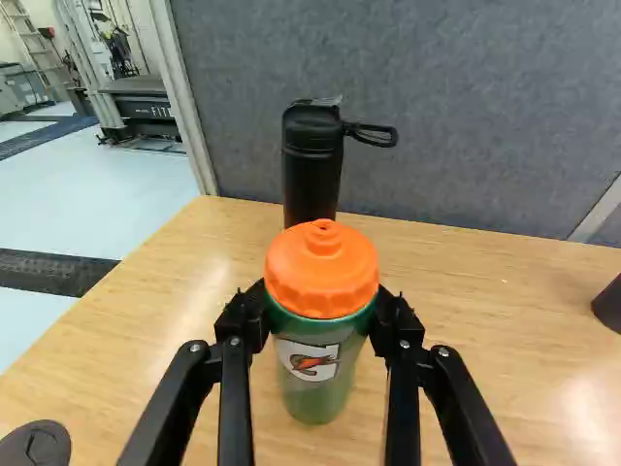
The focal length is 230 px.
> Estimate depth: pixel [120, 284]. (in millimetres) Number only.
386
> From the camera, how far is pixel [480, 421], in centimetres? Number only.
8.6
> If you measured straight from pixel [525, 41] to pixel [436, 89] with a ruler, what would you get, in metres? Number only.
0.130
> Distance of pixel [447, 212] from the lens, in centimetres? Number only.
52.5
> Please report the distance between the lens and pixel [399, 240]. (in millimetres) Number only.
474
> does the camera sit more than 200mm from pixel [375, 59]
Yes.
